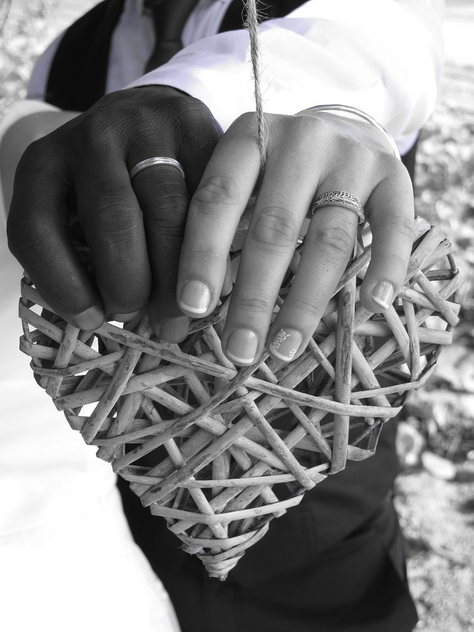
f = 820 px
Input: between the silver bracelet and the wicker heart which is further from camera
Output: The silver bracelet
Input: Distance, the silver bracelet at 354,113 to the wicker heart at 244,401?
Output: 13.8cm
